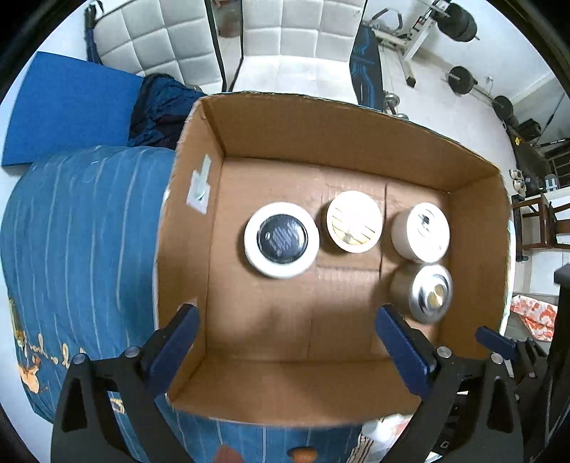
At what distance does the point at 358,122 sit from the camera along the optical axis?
16.8 cm

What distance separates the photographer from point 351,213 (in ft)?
0.73

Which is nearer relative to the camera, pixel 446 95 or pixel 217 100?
pixel 217 100

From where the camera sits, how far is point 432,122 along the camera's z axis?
3.623 feet

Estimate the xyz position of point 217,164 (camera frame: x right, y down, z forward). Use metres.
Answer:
(-0.076, -0.086, 0.222)

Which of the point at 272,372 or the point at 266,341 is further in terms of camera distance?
the point at 266,341

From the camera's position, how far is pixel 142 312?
0.747ft

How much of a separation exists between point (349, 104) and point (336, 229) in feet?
0.41

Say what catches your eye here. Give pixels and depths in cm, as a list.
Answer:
- black-lidded white jar (281, 239): 21.2 cm

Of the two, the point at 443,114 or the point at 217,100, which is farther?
the point at 443,114

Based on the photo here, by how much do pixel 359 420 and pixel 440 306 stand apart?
15.0 cm

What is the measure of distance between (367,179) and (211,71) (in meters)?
0.66

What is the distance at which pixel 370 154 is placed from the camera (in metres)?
0.21

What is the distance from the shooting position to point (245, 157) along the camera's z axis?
0.24 metres

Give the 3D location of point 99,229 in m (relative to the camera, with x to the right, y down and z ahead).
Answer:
(-0.262, -0.018, 0.224)

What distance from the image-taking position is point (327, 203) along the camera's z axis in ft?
0.81

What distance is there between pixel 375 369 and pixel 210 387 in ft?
0.60

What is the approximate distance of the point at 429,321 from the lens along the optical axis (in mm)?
193
